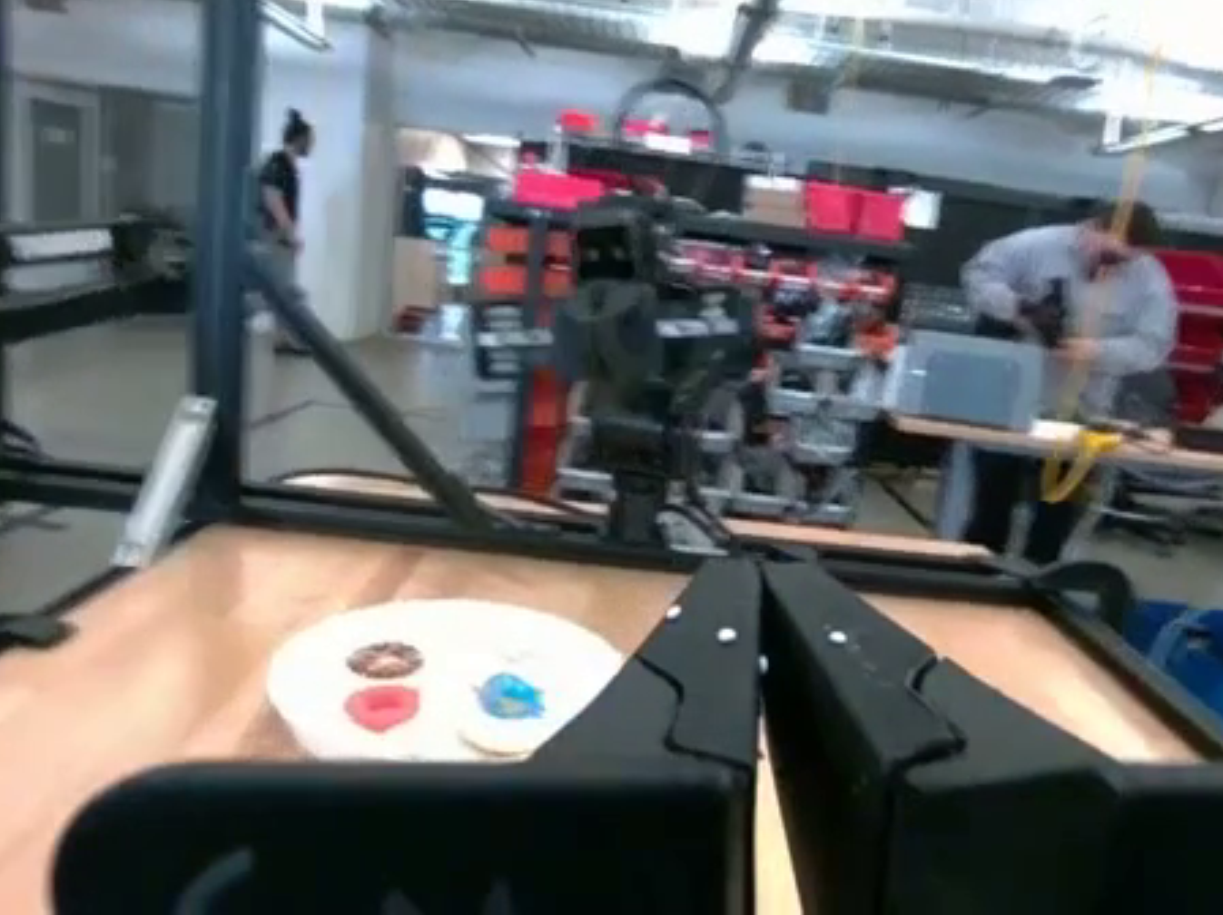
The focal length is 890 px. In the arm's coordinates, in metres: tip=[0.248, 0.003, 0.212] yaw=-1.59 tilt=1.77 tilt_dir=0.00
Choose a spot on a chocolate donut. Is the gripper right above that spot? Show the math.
Chocolate donut: pixel (382, 660)
Where the gripper would land: below the picture
Error right in the picture ≈ -0.149 m
Error up in the picture ≈ 0.369 m
Picture right, in the arm's axes = (cos(yaw), sin(yaw)) = (cos(-1.59), sin(-1.59)) = (-0.019, -1.000)
Picture up, in the arm's axes = (-sin(yaw), cos(yaw)) = (1.000, -0.019)
Move = error right × picture right + error up × picture up = -0.149 × (-0.019, -1.000) + 0.369 × (1.000, -0.019) = (0.372, 0.142) m
New position = tip + move = (0.248, 0.003) + (0.372, 0.142) = (0.620, 0.145) m
Distance to move = √(0.372² + 0.142²) = 0.398 m
Lined up (within 0.02 m)? 0.398 ≥ 0.02, so no
